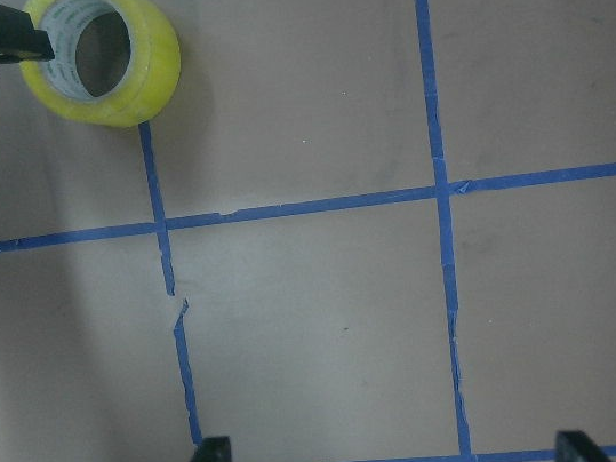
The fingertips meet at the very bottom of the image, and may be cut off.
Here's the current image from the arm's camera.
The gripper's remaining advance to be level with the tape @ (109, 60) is 0.315 m.
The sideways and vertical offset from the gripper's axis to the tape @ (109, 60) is 0.220 m left and 0.190 m up.
